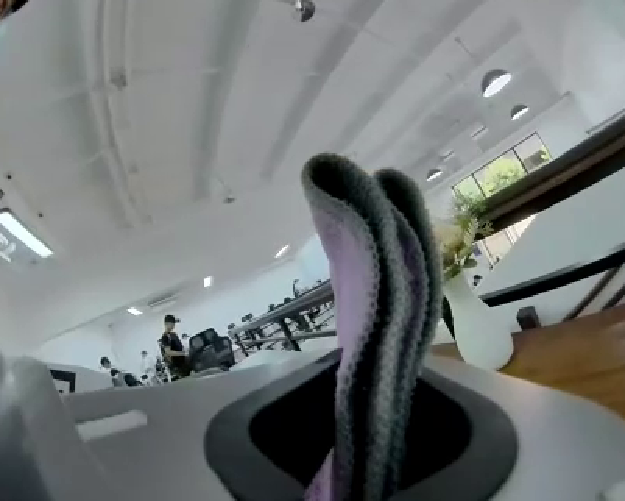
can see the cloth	Yes.
